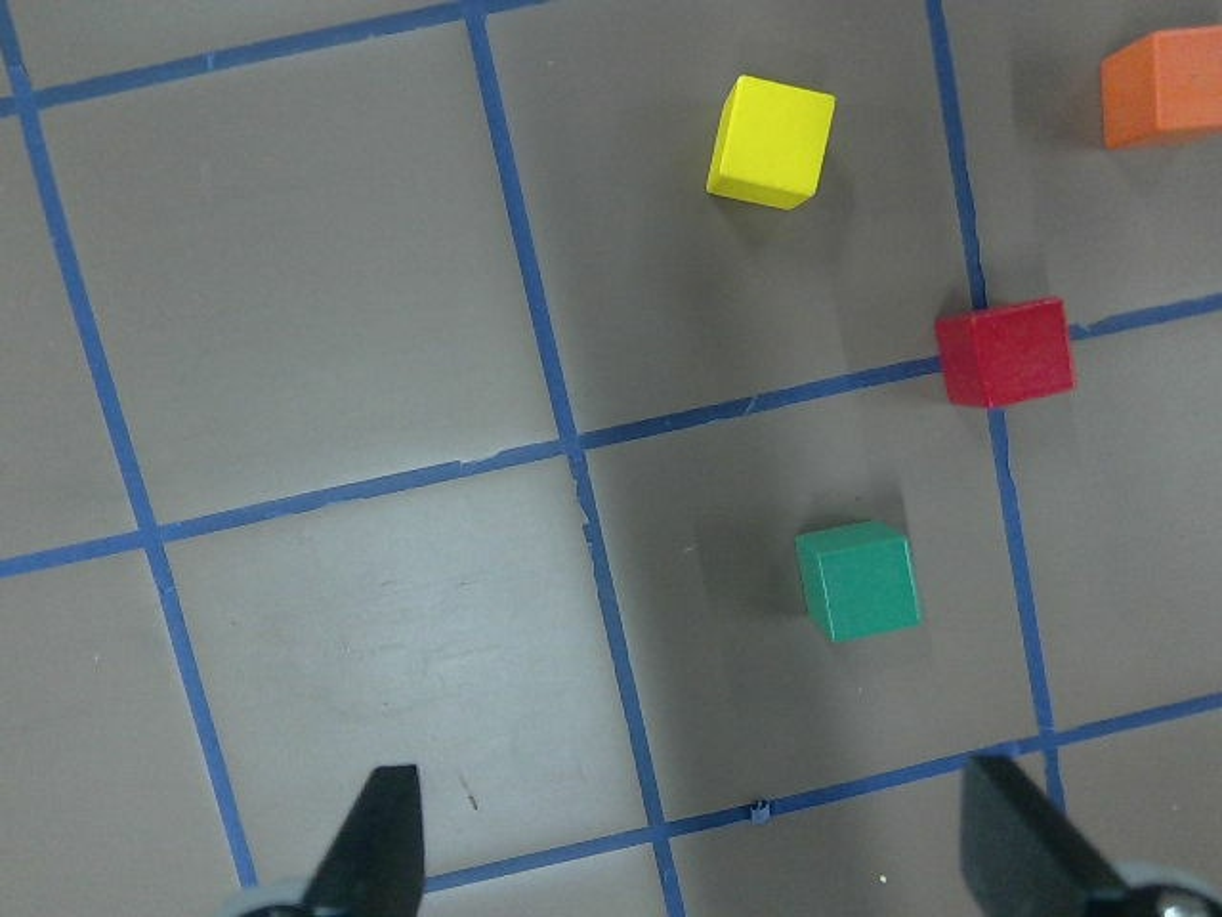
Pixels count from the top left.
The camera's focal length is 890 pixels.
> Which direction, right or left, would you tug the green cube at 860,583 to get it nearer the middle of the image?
left
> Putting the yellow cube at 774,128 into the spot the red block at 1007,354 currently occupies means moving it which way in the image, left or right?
right
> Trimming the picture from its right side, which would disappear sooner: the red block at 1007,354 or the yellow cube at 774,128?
the red block
